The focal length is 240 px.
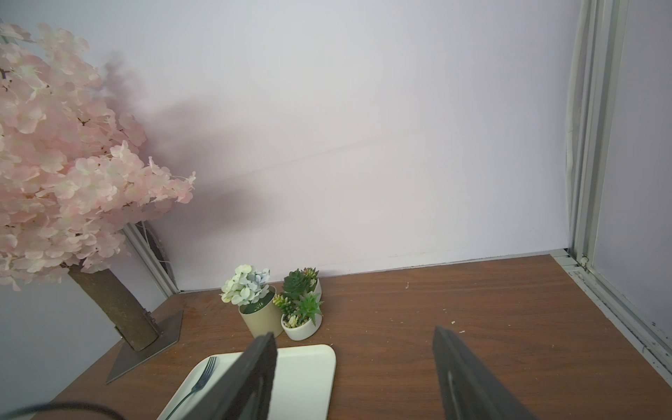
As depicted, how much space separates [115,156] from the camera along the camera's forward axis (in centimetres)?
41.4

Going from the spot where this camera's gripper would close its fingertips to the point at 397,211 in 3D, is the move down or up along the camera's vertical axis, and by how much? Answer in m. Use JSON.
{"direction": "up", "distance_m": 0.050}

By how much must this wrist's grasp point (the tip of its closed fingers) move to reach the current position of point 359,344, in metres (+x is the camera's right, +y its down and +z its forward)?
(0.021, 0.174, 0.330)

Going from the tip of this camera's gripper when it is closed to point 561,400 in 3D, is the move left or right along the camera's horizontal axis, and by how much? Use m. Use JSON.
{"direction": "right", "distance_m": 0.253}

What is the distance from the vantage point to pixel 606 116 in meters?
0.371

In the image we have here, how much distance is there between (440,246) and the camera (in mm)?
556

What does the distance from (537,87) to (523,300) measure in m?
0.347

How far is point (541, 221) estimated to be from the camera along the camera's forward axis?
48.9 cm

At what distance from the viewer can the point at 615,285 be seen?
41.1 centimetres

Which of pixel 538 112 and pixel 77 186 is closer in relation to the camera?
pixel 77 186

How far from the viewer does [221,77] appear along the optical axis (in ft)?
1.658

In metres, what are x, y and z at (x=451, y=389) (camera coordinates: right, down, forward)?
(0.032, 0.052, 0.074)

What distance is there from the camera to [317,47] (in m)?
0.448

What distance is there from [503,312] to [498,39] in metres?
0.430

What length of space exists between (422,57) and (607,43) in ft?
0.851

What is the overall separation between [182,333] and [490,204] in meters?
0.813

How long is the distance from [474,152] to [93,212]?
708mm

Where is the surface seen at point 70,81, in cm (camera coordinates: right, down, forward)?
(-53.9, -23.4, 45.7)

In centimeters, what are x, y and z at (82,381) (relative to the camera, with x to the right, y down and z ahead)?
(-65.0, 38.8, 57.7)

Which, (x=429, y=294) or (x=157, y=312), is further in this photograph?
(x=157, y=312)

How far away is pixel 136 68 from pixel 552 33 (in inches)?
32.51

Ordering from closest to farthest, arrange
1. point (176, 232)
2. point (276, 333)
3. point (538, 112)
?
point (538, 112) → point (276, 333) → point (176, 232)

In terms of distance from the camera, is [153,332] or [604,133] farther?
[153,332]

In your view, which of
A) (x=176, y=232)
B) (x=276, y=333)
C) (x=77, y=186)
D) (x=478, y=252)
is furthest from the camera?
(x=176, y=232)

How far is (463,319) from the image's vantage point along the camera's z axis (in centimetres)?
41.0

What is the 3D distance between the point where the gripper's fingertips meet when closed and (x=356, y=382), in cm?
33.8

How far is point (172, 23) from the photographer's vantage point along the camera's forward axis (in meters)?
0.482
